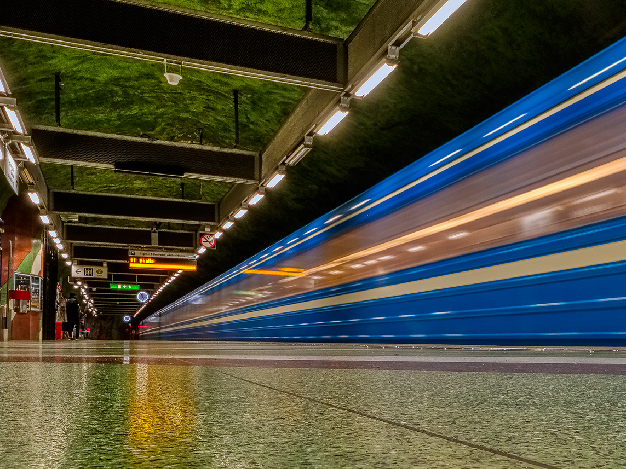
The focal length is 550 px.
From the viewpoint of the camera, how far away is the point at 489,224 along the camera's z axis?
5.22 m

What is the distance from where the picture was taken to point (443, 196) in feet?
19.6

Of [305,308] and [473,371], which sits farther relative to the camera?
[305,308]

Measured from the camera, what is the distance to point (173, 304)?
91.7ft

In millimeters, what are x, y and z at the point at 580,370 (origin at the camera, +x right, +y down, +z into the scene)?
(1207, 613, 2488)

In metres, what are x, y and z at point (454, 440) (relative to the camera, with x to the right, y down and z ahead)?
(0.24, 0.35, 0.93)

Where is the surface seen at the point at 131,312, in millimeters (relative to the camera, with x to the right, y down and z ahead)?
(-21917, 9431, 65956)

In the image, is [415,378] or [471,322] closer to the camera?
[415,378]

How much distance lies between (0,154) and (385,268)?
6.79 m

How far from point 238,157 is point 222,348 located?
6211 millimetres

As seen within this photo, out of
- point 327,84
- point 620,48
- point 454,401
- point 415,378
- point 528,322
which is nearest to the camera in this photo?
point 454,401

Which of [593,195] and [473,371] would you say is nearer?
[473,371]

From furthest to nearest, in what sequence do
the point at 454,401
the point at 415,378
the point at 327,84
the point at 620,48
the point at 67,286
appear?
1. the point at 67,286
2. the point at 327,84
3. the point at 620,48
4. the point at 415,378
5. the point at 454,401

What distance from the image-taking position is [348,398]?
1.54m

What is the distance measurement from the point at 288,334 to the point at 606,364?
8.28 meters

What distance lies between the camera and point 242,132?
37.9 ft

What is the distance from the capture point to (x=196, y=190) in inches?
653

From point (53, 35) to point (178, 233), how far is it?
15974 millimetres

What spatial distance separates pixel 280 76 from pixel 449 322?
366 centimetres

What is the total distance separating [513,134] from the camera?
16.5ft

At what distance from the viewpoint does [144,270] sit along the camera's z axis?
30.7 metres

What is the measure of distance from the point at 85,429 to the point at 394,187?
20.6 ft

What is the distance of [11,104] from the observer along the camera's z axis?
25.7 ft
